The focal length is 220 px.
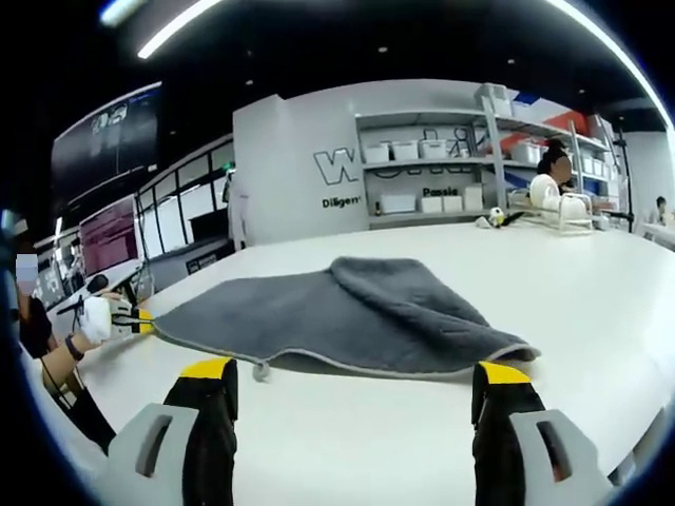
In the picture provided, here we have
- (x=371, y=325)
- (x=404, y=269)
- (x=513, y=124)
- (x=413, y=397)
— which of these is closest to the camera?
(x=413, y=397)

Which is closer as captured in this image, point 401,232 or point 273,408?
point 273,408

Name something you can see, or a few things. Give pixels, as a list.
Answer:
- white table (591, 285)

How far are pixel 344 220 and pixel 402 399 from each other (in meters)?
2.755

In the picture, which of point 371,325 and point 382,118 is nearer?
point 371,325

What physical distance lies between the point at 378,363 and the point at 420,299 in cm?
15.1

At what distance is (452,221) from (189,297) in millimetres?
2736

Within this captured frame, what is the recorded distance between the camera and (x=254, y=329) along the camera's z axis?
1.084 feet

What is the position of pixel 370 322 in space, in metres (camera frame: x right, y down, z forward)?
(0.028, 0.085, 0.314)

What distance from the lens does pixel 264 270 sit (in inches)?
27.51

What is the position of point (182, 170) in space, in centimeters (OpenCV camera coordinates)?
(-344.1, -190.3, 330.8)

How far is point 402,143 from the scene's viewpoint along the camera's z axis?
6.952 feet

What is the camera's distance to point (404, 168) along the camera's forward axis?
2.564 metres

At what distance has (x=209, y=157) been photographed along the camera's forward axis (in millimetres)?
3180

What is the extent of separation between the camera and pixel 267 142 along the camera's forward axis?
2.465m

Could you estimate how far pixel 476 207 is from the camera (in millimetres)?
2235

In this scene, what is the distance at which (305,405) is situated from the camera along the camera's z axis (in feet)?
0.609

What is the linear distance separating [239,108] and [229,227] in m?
1.763
